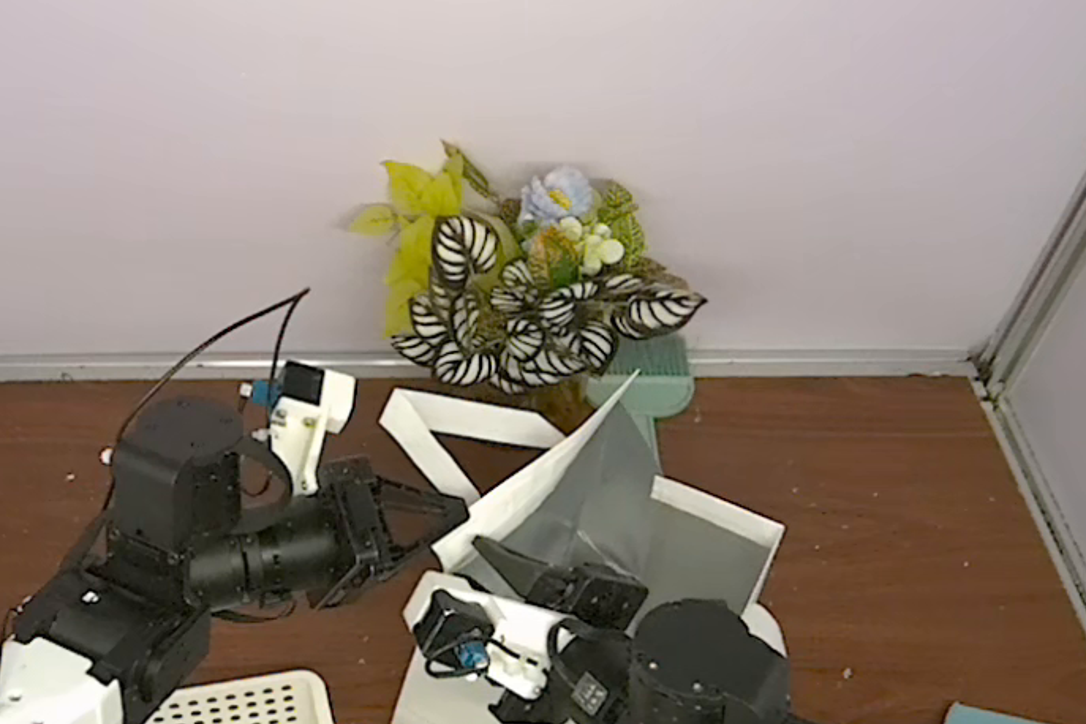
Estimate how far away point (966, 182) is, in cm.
108.3
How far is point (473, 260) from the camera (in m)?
0.961
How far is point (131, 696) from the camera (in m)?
0.571
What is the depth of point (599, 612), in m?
0.628
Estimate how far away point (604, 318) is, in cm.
96.4
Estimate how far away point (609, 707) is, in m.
0.603
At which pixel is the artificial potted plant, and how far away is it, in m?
(533, 290), 0.947 m
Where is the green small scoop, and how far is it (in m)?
(659, 384), 1.212 m
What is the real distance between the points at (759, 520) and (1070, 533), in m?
0.571
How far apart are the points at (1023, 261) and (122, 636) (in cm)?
101.7
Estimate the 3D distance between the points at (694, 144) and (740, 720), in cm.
68.9
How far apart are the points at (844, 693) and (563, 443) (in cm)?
41.0
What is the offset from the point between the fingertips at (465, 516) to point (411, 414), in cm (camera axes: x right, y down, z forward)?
-3.3, -6.6, 3.6
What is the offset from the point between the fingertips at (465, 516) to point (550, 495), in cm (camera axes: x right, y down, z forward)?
6.3, -1.2, 5.9
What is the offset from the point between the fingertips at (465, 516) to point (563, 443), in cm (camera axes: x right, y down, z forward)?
6.9, -4.7, 4.6
